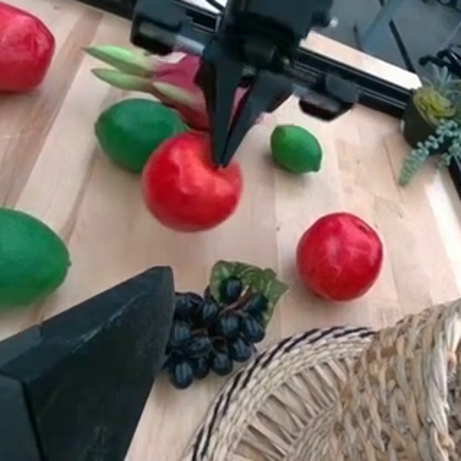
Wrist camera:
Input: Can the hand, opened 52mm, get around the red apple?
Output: no
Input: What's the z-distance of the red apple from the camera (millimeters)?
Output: 348mm
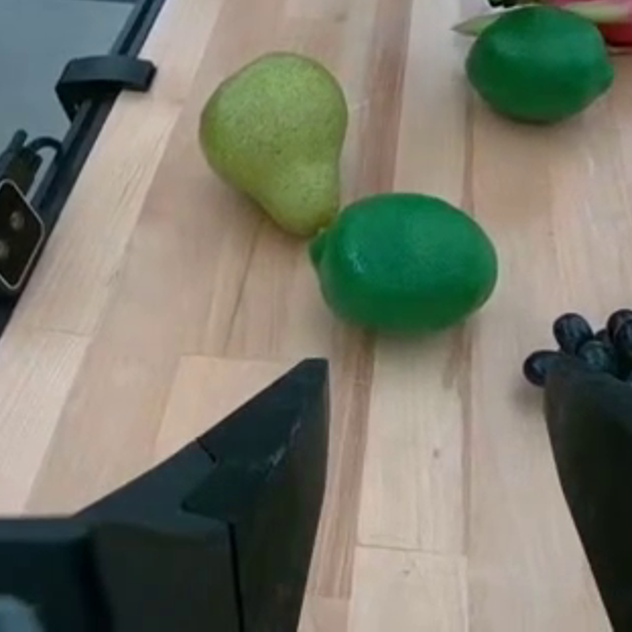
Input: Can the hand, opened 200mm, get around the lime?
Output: yes
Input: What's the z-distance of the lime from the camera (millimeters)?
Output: 381mm
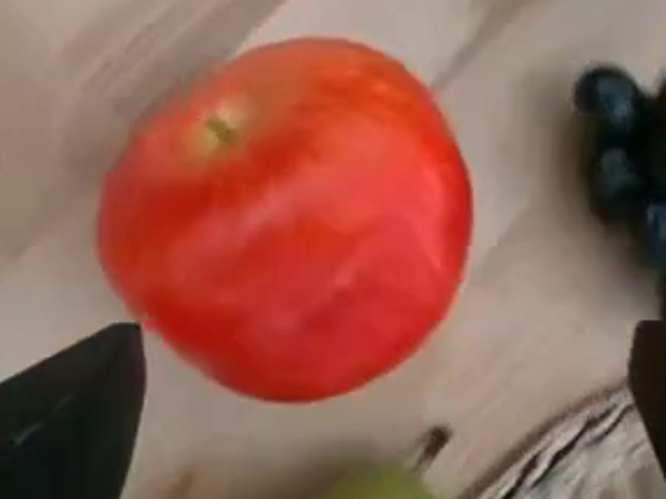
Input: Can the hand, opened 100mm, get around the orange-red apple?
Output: yes
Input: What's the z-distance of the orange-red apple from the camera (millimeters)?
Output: 124mm
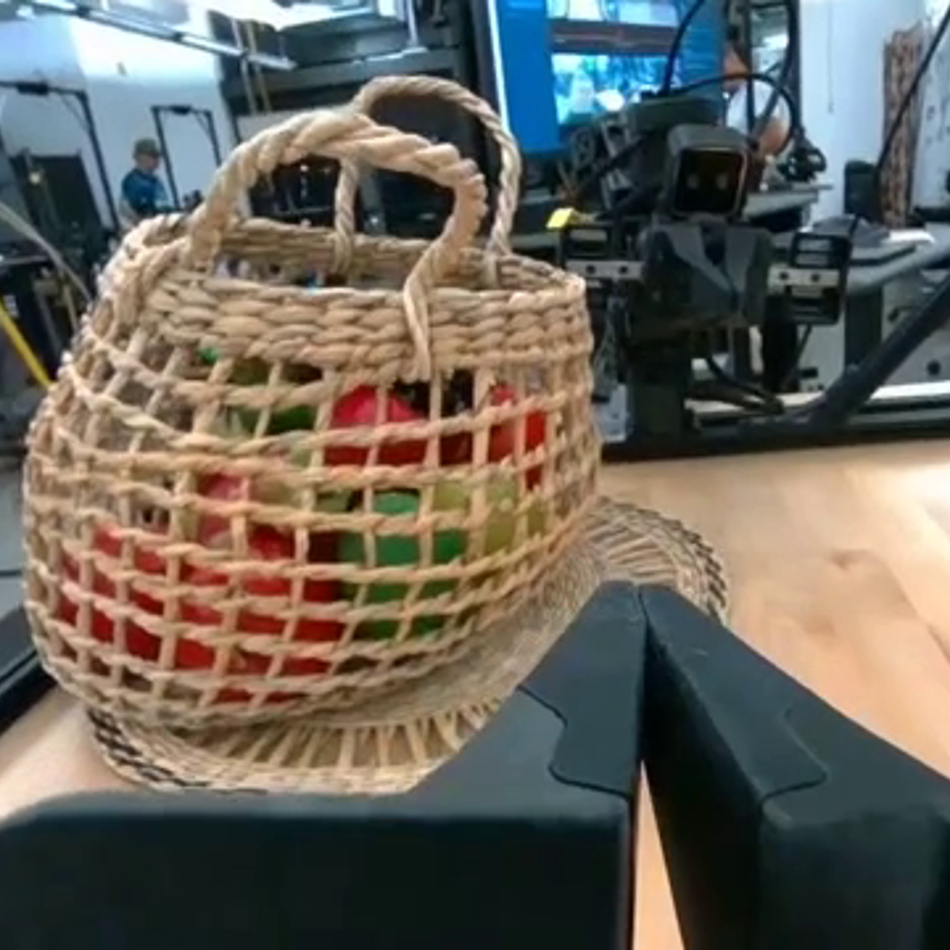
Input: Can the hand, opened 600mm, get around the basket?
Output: yes
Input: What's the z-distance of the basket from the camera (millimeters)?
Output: 359mm
